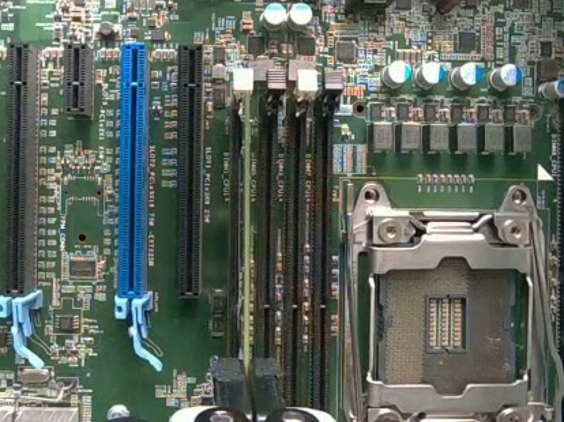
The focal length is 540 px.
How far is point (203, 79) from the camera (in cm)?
19.6
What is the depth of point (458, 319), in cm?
20.0
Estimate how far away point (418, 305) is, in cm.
20.0
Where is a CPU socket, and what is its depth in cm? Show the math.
Position in the image: (446, 311)
Edge pixels: (349, 320), (546, 323)
Apparent span = √((546 - 349)² + (323 - 320)²) = 197 px
Physical span ≈ 7.6 cm
Distance = focal length · physical span / apparent span = 540 · 7.6 / 197 = 20.8 cm
